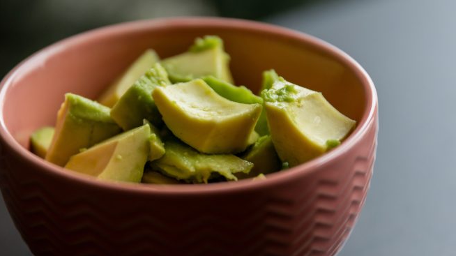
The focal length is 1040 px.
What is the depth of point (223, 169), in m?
0.31
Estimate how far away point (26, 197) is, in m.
0.30
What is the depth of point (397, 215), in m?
0.39
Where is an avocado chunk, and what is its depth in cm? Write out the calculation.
Pixel: (206, 118)
Endpoints: (153, 95), (250, 134)
Size in the image = sqrt((250 - 153)**2 + (134 - 95)**2) = 105 px
Physical size ~ 3.2 cm
Depth = focal length * physical size / size in the image = 1040 * 3.2 / 105 = 31.7 cm
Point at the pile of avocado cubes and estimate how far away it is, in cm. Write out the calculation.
Pixel: (190, 122)
Endpoints: (33, 133), (354, 122)
Size in the image = sqrt((354 - 33)**2 + (133 - 122)**2) = 321 px
Physical size ~ 9.8 cm
Depth = focal length * physical size / size in the image = 1040 * 9.8 / 321 = 31.8 cm
